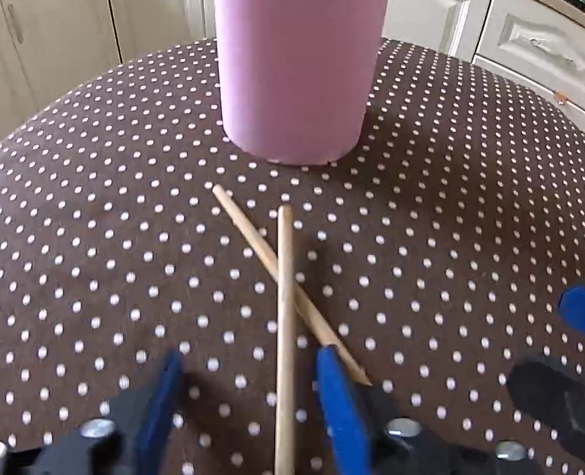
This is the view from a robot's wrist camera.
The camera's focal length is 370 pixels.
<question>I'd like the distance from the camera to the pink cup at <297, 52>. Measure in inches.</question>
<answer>5.6 in</answer>
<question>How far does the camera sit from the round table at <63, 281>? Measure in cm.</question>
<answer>13.6 cm</answer>
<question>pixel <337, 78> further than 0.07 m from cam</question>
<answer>yes</answer>
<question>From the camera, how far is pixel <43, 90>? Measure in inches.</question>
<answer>38.0 in</answer>
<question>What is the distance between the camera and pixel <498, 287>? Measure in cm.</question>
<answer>15.5 cm</answer>
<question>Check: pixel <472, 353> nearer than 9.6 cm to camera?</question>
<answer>no</answer>
